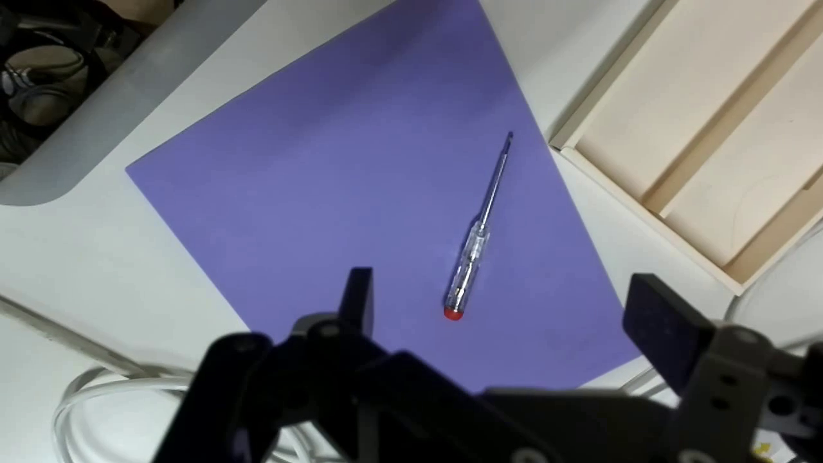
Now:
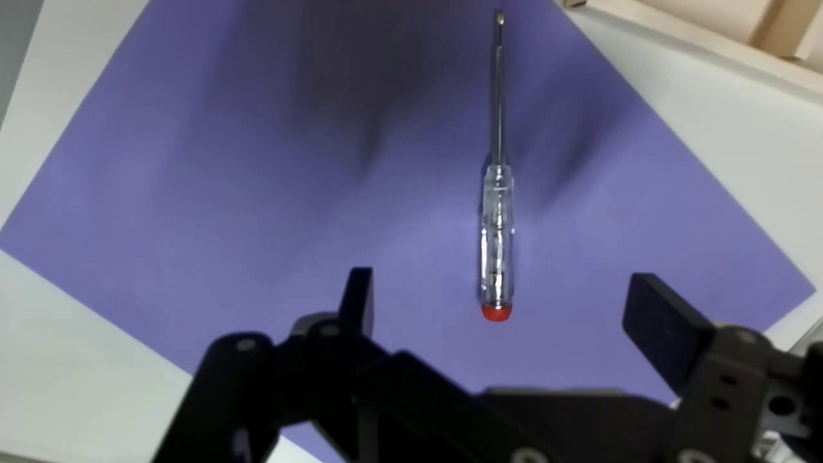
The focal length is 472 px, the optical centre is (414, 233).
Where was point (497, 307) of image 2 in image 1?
[455, 310]
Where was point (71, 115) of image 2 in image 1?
[220, 106]
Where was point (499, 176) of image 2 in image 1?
[481, 229]
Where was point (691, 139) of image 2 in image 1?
[597, 241]
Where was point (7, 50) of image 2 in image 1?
[195, 53]
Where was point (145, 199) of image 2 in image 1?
[247, 173]
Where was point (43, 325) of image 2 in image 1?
[133, 236]
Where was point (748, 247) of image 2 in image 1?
[612, 316]
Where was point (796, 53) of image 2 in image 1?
[660, 213]
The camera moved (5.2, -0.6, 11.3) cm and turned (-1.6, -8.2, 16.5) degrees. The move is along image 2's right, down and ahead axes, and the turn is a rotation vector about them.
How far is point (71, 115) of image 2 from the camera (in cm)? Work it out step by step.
In image 1: (220, 106)
Lens distortion: small
Corrected for the turn = (220, 106) rotated by (1.6, 8.2, -16.5) degrees = (265, 147)
Disparity in x = 265 - 71 = 194 px
Pixels from centre = 265 - 414 = -149 px
Depth = (focal length * move right - pixels from centre * move ahead) / disparity = (472 * 5.2 - (-149) * 11.3) / 194 = (2454.4 - (-1683.7)) / 194 = 4138.1 / 194 = 21.3 cm
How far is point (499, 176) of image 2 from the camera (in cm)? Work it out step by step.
In image 1: (481, 229)
Lens distortion: small
Corrected for the turn = (481, 229) rotated by (1.6, 8.2, -16.5) degrees = (545, 186)
Disparity in x = 545 - 499 = 46 px
Pixels from centre = 545 - 414 = 131 px
Depth = (focal length * move right - pixels from centre * move ahead) / disparity = (472 * 5.2 - 131 * 11.3) / 46 = (2454.4 - 1480.3) / 46 = 974.1 / 46 = 21.2 cm
